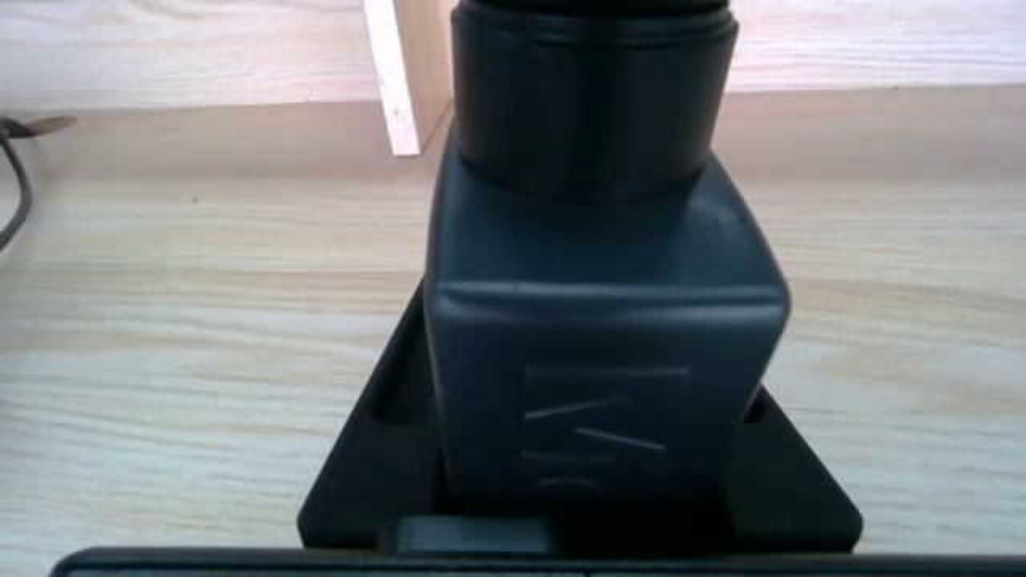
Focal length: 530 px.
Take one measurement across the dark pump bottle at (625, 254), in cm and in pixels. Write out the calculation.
Physical size: about 3.9 cm
Edges: (428, 254), (771, 254)
Apparent size = 771 - 428 = 343 px
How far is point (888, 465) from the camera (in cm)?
14.5
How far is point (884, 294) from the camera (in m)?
0.20
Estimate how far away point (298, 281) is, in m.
0.24
